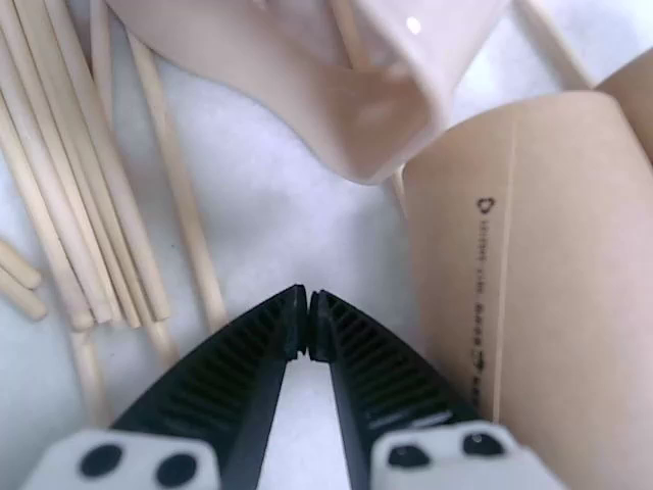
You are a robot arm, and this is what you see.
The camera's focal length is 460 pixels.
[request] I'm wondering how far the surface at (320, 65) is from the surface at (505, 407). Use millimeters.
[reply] Approximately 113 mm
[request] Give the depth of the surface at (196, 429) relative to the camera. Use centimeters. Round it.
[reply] Approximately 8 cm
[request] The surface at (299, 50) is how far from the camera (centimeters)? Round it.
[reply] Approximately 15 cm
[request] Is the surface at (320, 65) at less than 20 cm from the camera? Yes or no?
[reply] Yes
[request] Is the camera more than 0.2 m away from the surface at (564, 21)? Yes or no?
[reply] No
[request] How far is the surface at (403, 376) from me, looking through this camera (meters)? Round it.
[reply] Approximately 0.10 m
